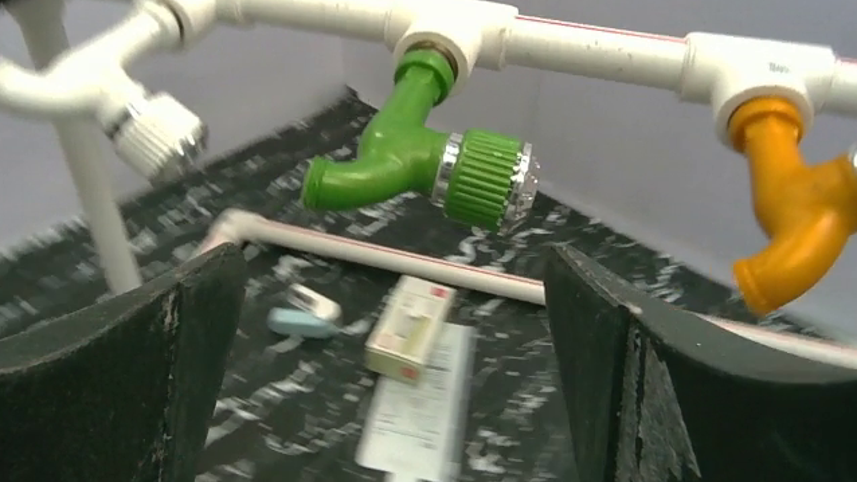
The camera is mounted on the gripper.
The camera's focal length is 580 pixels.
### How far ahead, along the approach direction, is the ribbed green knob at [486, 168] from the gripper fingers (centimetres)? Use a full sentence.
To be level with the ribbed green knob at [486, 168], the gripper must still advance 6.0 centimetres.

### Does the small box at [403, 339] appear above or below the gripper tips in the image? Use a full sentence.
In the image, the small box at [403, 339] is below the gripper tips.

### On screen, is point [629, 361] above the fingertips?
No.

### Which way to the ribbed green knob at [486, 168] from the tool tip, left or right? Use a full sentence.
With the gripper as reference, the ribbed green knob at [486, 168] sits to the right.

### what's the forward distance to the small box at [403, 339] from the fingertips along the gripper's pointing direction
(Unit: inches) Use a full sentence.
Along the tool axis, the small box at [403, 339] sits beyond the tool tip by 6.5 inches.

